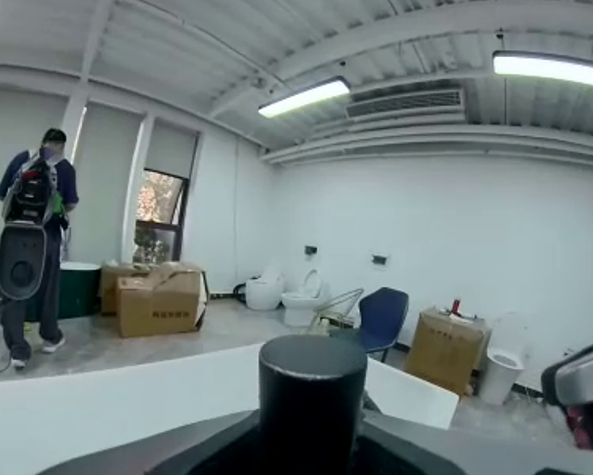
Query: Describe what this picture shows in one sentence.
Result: A wide-angle view of a white-walled room with several toilets, cardboard boxes, a dark blue chair and a person wearing a backpack on the left.
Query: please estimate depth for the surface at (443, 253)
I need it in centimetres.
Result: Roughly 249 centimetres.
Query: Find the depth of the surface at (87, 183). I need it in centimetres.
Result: Approximately 238 centimetres.
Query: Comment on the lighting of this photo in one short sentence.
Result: The room is lit by bright ceiling lights, with some daylight coming through a window.
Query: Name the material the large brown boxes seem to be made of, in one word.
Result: Cardboard
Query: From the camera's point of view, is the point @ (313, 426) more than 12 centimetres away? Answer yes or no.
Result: No.
